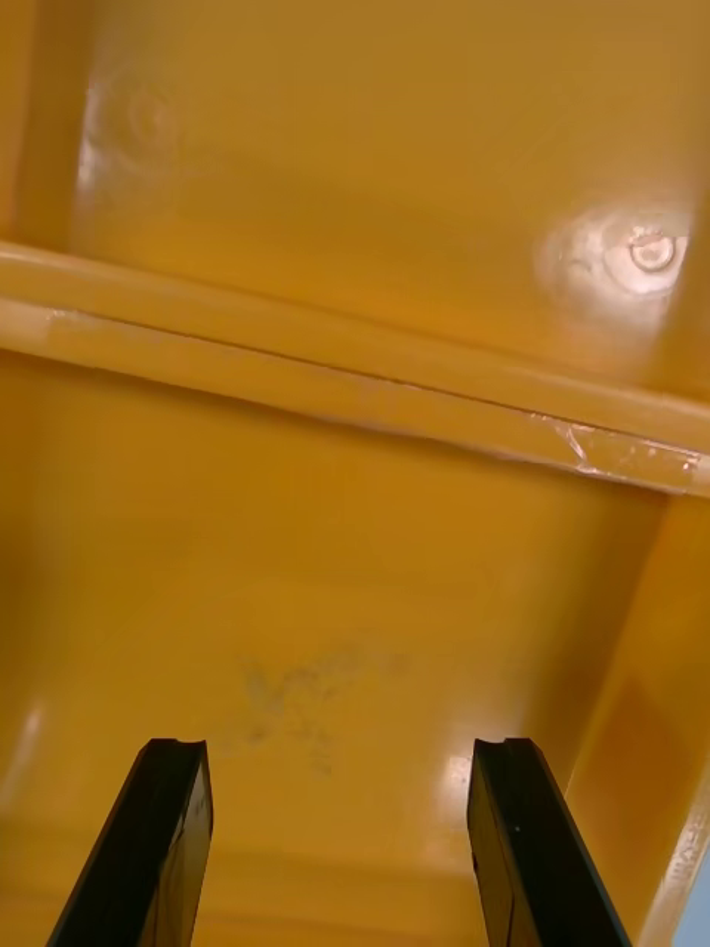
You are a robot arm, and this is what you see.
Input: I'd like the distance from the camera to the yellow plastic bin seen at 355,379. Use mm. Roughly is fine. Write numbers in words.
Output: One hundred eighty-two millimetres.
